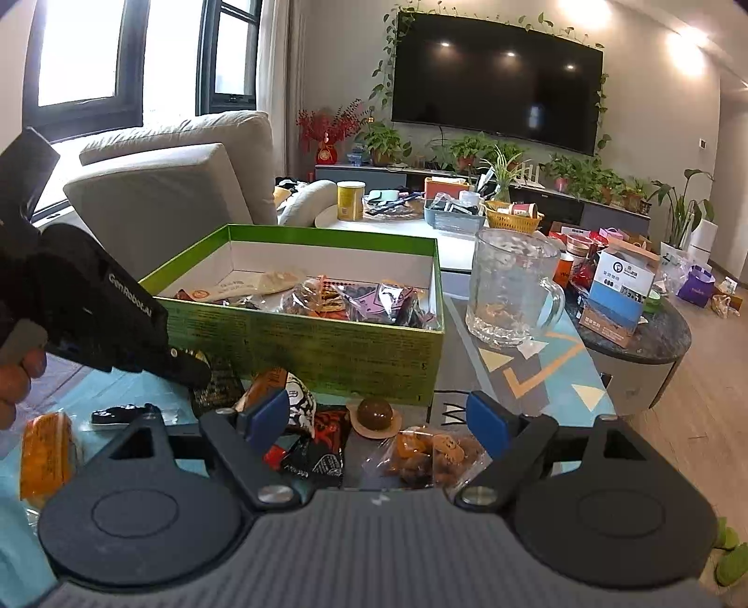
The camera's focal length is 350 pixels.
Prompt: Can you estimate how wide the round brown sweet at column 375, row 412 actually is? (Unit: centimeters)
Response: 2.5 cm

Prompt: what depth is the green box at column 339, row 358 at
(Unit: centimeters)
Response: 24.3 cm

